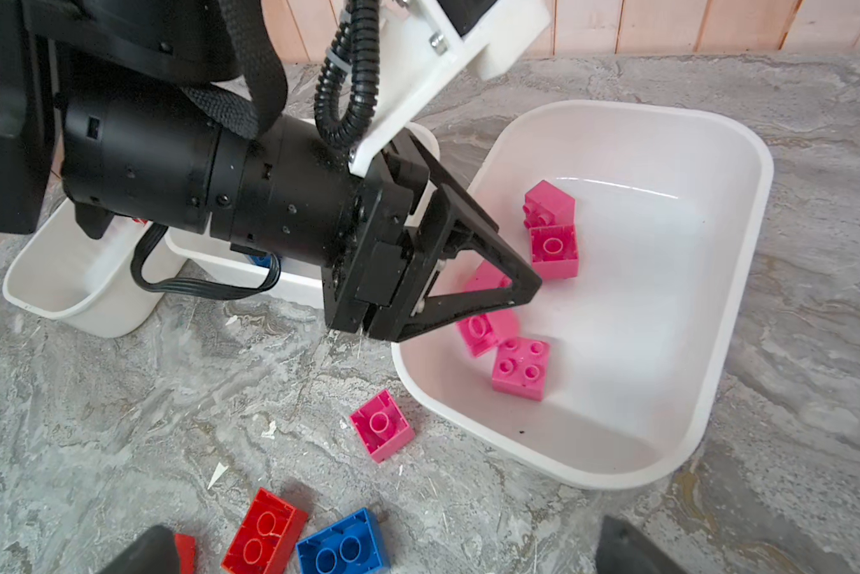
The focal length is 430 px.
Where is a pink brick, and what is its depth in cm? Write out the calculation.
Pixel: (378, 420)
Edge pixels: (366, 403), (397, 450)
Span in pixels = √((397 − 366)² + (450 − 403)²) = 56 px
Actual span ≈ 3.6 cm
Distance from the camera = focal length × actual span / span in pixels = 430 × 3.6 / 56 = 27.6 cm
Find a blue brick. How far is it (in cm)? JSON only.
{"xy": [344, 556], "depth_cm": 25.1}
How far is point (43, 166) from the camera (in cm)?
13.9
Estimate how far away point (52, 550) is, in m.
0.336
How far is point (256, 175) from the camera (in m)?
0.162
